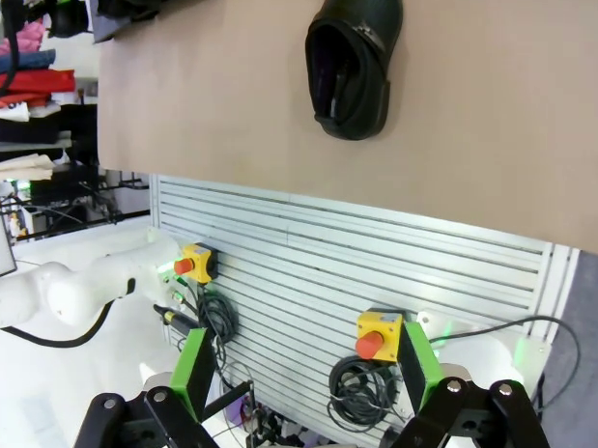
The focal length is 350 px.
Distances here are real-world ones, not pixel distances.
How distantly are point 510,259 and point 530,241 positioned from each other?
0.140 feet

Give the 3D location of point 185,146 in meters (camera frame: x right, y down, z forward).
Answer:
(-0.221, -0.152, 0.648)

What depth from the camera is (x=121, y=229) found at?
1.154 meters

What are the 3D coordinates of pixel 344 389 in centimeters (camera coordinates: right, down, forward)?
(9.3, 33.8, 66.0)

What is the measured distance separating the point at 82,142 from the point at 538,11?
219.6 centimetres

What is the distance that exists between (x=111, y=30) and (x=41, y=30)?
4.506 ft

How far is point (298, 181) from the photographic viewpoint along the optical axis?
508 millimetres

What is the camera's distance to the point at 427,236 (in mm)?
545

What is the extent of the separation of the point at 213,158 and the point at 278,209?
179 millimetres

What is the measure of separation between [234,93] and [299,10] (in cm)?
17.6

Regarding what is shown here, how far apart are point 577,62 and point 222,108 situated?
528mm

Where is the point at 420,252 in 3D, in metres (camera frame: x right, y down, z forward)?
(0.201, 0.047, 0.557)

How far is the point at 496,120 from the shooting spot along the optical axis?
0.335m

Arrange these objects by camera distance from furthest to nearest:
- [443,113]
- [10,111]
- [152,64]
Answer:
[10,111] > [152,64] > [443,113]

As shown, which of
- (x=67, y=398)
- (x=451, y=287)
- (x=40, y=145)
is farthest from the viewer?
(x=40, y=145)

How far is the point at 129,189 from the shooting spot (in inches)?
98.63

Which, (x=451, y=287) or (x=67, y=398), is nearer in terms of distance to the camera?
(x=451, y=287)

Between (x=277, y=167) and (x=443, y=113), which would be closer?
(x=443, y=113)

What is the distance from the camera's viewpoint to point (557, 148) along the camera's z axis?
0.299 metres

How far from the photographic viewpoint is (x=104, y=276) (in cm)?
75.2

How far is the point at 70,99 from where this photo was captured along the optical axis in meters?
1.690

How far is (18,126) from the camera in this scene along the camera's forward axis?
135.2 cm

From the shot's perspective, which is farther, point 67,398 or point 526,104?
point 67,398
